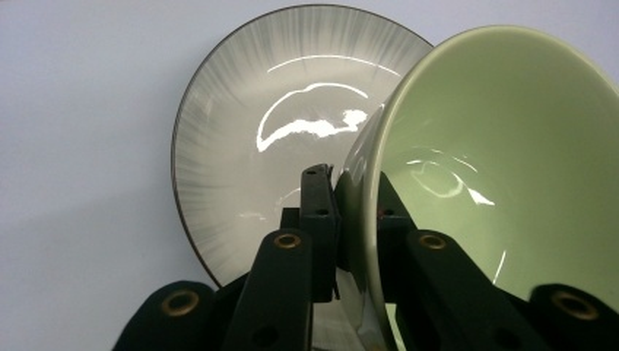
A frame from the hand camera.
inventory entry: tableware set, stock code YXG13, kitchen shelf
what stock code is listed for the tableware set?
the stock code listed is YXG13.

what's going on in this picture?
a black gripper is pinching the rim of a light green bowl, with a shiny grey plate lying on a white surface behind it.

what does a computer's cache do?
it keeps recently or often used data close at hand so it can be fetched faster.

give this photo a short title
gripper holding a green bowl

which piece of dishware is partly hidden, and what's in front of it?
the grey plate, behind the green bowl

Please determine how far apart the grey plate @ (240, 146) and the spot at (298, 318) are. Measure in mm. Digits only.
125

